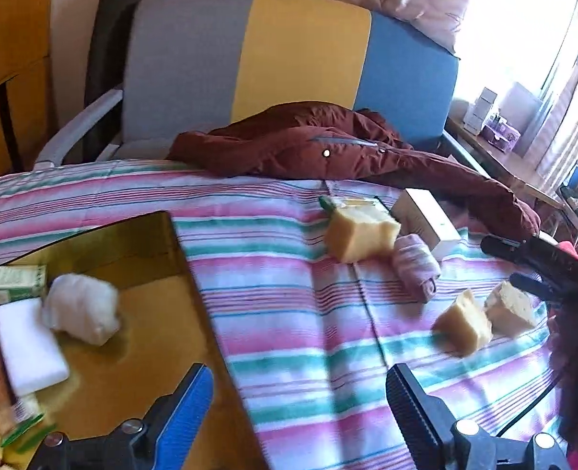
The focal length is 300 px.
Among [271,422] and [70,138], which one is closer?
[271,422]

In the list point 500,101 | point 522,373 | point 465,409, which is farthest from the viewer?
point 500,101

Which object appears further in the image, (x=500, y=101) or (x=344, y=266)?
(x=500, y=101)

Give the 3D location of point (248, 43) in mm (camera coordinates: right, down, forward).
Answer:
(-128, -599, 770)

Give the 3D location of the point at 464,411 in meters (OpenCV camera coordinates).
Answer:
(0.183, 0.174, 0.224)

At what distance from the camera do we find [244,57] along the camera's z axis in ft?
2.600

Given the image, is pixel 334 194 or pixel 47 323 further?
pixel 334 194

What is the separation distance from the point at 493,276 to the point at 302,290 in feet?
1.143

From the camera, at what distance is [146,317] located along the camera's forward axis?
0.251 m

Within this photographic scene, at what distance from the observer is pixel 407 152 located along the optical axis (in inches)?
19.50

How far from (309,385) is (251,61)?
89.5 centimetres

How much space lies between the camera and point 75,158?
947mm

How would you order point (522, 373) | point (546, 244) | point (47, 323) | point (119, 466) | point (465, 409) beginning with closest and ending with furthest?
1. point (119, 466)
2. point (546, 244)
3. point (47, 323)
4. point (465, 409)
5. point (522, 373)

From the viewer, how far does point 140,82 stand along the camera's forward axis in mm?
783

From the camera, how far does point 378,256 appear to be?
0.352 m

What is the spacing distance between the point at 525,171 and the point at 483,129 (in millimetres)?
281

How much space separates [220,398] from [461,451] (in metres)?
0.200

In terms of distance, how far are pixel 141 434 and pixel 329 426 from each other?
193mm

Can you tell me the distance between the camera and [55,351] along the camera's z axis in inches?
7.17

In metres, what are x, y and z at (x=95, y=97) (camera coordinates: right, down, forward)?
(-0.685, -0.529, 0.813)

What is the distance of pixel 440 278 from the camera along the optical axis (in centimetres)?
36.5

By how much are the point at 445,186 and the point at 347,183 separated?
195 mm

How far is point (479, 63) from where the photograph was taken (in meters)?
1.010
